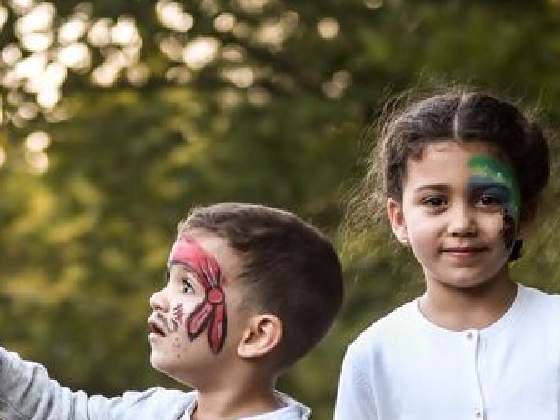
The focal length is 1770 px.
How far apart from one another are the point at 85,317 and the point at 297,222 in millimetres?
7985

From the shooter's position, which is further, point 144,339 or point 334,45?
point 144,339

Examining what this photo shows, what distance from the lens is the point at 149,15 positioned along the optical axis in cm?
838

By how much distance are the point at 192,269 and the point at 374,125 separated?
0.65 metres

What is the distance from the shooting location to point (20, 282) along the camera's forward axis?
19.4 m

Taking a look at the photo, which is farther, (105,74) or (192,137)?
(192,137)

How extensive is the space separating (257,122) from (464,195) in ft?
23.6

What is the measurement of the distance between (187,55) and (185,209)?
1.24 m

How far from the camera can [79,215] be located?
12.0m

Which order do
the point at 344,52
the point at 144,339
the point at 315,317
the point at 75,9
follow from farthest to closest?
1. the point at 144,339
2. the point at 344,52
3. the point at 75,9
4. the point at 315,317

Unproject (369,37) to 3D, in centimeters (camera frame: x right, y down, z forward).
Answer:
(45, -87, 894)

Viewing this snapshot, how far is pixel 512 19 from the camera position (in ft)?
29.3

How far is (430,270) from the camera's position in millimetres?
3210

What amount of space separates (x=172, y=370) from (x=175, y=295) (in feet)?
0.42

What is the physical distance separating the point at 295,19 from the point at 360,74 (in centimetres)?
61

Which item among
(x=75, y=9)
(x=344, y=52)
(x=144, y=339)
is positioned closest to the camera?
(x=75, y=9)

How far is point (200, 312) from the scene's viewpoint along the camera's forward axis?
3.06 m

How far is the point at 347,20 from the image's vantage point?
9857 mm

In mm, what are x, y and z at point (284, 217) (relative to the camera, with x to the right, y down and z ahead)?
(7, 13, 3154)

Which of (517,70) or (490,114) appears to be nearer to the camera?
(490,114)

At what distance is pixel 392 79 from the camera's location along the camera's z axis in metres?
8.99

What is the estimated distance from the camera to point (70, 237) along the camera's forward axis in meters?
11.8

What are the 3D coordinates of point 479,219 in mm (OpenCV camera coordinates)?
(354, 16, 3156)
